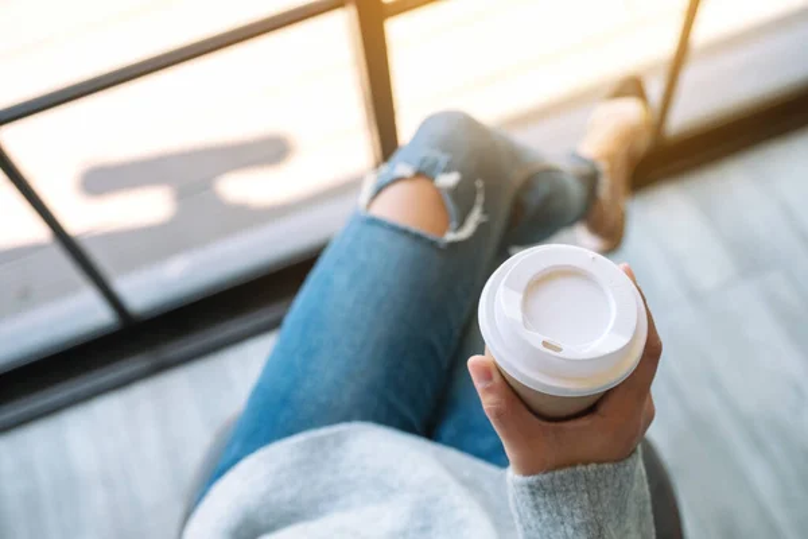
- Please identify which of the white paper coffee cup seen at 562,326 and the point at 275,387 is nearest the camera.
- The white paper coffee cup seen at 562,326.
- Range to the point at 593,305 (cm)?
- 61.5 centimetres.
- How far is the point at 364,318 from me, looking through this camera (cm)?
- 86.3 centimetres.
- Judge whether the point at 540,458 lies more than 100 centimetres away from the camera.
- No.
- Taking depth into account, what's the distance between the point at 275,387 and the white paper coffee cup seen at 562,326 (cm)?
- 30.9 centimetres.
